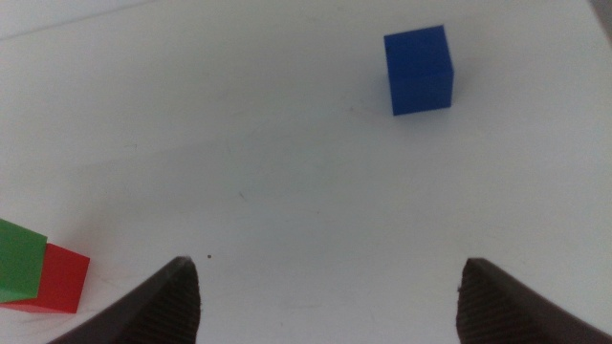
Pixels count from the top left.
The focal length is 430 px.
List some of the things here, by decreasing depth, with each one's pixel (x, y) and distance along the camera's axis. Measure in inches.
red cube: [64, 271], 14.8 in
blue cube: [421, 74], 14.0 in
green cube: [22, 250], 13.1 in

